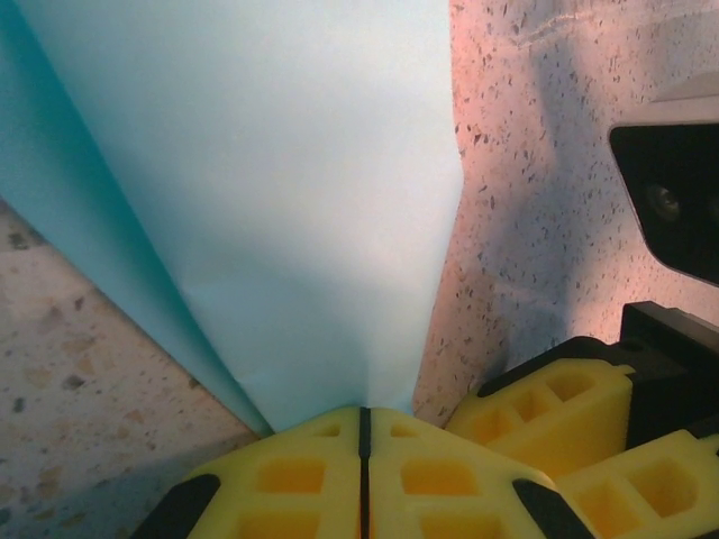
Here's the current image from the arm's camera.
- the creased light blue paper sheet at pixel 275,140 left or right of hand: Left.
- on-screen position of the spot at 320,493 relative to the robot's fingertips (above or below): Below.
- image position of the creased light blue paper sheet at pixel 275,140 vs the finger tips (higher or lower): Higher.
